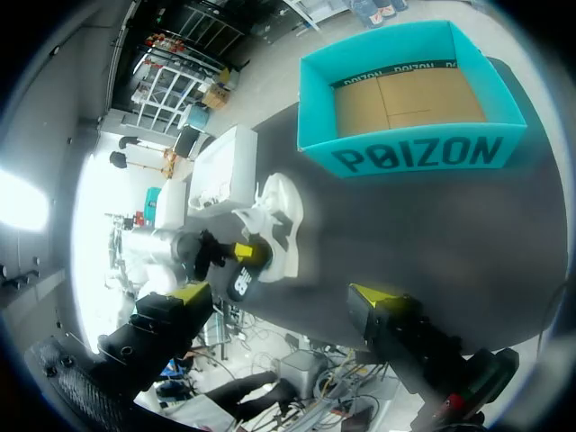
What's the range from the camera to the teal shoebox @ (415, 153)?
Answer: 24 centimeters.
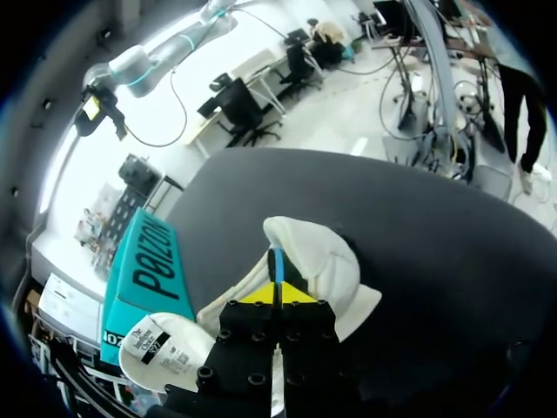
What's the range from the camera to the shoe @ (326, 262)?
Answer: 13 centimeters.
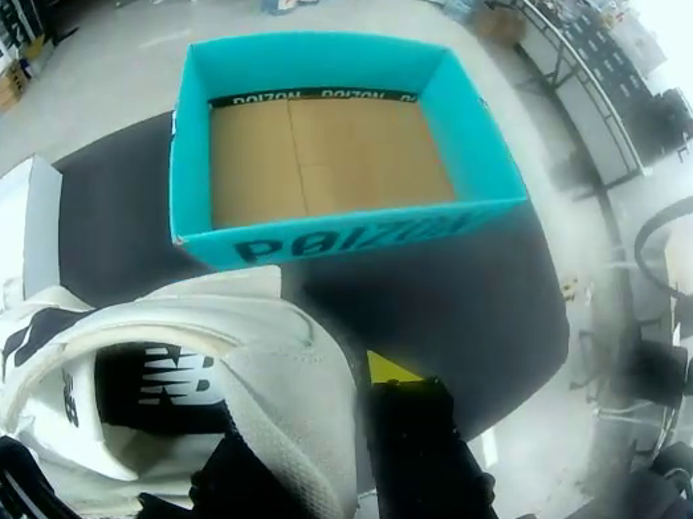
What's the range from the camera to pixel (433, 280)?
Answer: 42 centimeters.
